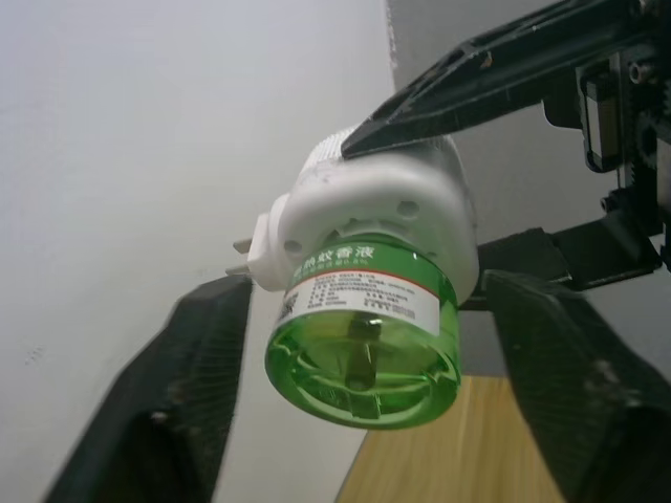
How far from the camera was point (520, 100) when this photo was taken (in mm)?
91

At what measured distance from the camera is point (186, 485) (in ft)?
0.203

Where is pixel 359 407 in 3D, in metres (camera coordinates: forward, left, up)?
(0.096, -0.007, -0.036)

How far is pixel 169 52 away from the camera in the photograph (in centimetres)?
21.4

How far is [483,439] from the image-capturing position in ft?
1.369

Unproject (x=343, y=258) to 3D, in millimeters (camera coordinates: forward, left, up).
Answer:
(90, -3, -2)

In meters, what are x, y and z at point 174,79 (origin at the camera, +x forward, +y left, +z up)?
(0.217, 0.081, 0.090)

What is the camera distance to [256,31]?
0.955 feet

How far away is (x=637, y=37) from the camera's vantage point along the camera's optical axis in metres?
0.089

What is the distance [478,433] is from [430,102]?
1.380 feet

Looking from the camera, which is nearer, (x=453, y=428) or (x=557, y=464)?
(x=557, y=464)

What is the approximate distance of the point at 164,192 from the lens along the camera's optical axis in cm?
20.7

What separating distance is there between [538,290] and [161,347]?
6.9cm

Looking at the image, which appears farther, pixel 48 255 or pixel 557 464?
pixel 48 255

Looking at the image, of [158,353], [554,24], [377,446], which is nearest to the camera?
[158,353]

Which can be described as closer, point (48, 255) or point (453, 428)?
point (48, 255)

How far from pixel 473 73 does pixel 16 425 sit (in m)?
0.174

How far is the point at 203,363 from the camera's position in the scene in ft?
0.215

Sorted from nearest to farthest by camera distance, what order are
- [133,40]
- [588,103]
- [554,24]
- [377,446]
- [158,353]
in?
[158,353]
[554,24]
[588,103]
[133,40]
[377,446]

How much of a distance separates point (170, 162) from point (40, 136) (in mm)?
64

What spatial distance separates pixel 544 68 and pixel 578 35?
0.010m

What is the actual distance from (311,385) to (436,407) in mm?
28

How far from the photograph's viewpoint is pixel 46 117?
6.12 inches
